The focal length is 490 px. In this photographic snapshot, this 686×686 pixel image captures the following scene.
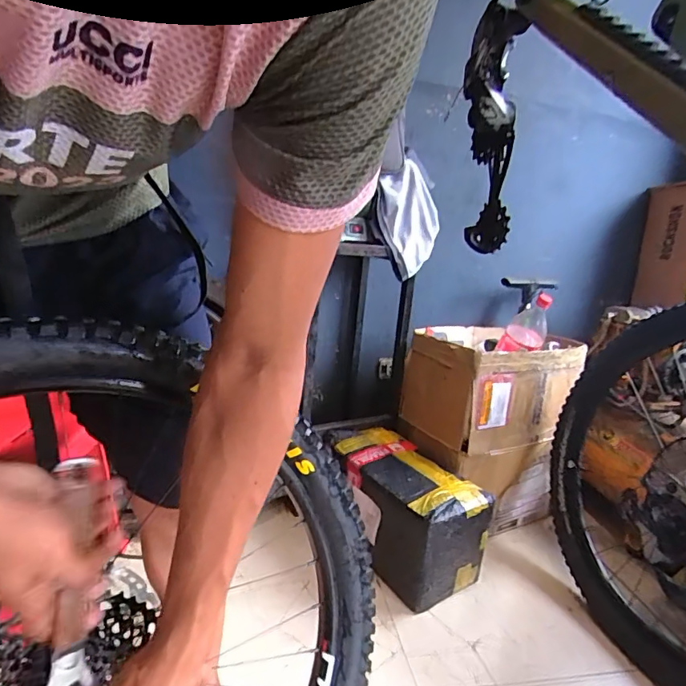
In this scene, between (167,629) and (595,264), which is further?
(595,264)

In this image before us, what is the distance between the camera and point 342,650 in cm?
58.6

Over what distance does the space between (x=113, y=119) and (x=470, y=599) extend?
111.3 centimetres

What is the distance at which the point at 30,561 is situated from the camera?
1.102 feet

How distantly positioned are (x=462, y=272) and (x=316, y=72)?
137.5 cm

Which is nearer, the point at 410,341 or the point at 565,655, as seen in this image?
the point at 565,655

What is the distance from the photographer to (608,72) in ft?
1.21

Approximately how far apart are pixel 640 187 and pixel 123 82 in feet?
5.46

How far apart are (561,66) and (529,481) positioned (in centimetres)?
117.8

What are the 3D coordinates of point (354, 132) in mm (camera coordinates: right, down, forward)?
(6, -112, 262)

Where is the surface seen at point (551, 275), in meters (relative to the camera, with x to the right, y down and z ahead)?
(0.650, -0.210, 1.533)

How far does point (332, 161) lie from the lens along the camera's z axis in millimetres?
268

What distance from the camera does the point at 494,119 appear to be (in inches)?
18.44

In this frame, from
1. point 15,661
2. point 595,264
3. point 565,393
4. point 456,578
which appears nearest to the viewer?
point 15,661

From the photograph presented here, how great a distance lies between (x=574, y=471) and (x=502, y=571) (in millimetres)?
299

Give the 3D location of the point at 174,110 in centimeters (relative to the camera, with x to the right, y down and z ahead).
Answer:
(-8.9, -12.2, 25.9)

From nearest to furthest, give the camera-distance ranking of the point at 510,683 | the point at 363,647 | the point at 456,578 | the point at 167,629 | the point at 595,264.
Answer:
the point at 167,629
the point at 363,647
the point at 510,683
the point at 456,578
the point at 595,264

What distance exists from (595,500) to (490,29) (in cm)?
122.4

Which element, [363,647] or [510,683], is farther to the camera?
[510,683]

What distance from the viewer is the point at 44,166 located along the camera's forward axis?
29.4 cm

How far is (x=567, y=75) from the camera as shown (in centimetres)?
143.9

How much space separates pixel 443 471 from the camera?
1.09 m

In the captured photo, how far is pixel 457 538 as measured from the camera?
988mm
